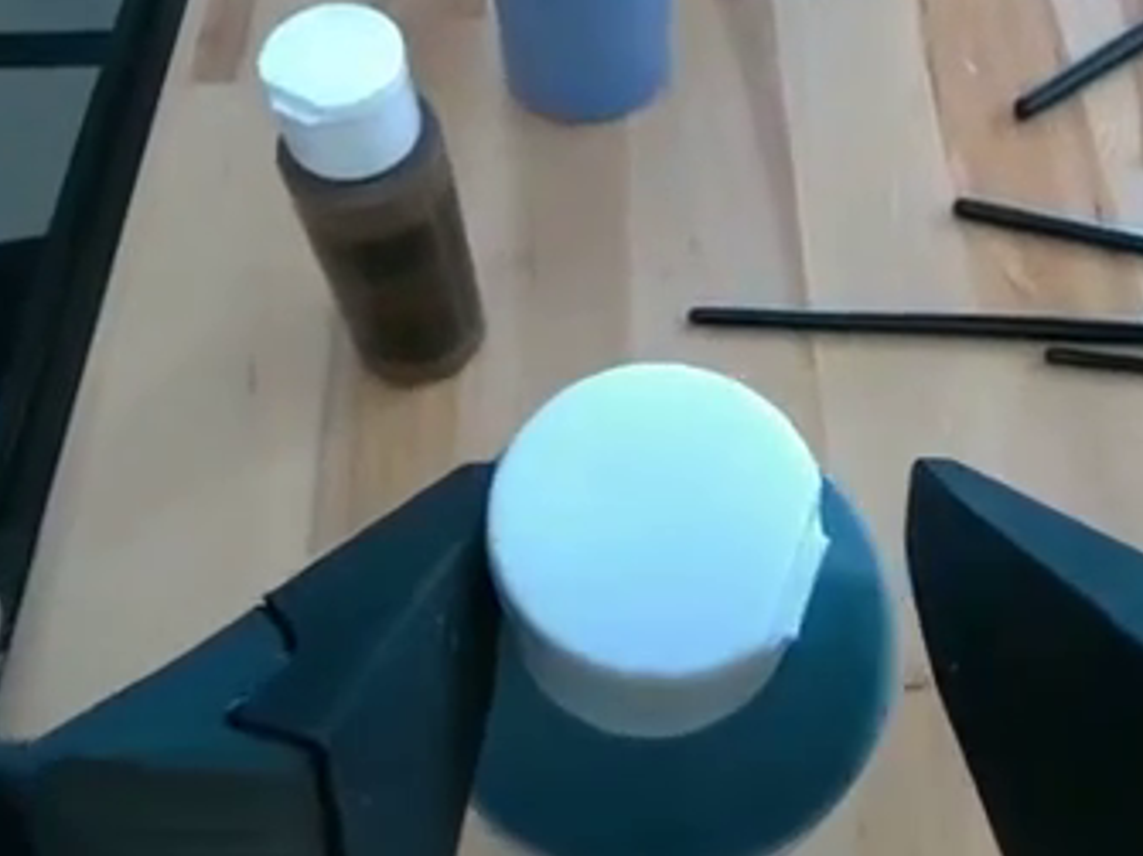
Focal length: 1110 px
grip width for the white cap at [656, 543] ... 26 mm
